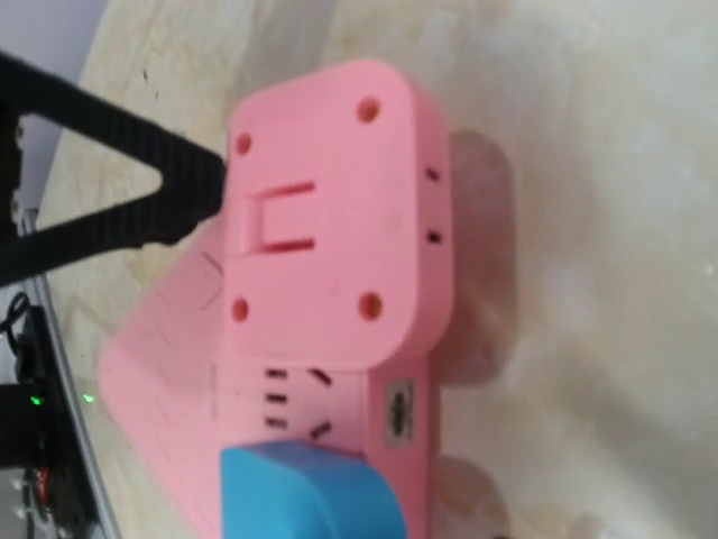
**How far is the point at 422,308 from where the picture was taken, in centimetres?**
10.5

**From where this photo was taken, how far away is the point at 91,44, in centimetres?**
42.6

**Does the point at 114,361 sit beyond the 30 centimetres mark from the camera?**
nope

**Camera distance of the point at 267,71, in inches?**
8.6

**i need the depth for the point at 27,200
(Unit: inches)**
19.7

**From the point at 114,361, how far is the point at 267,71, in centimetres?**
12.3

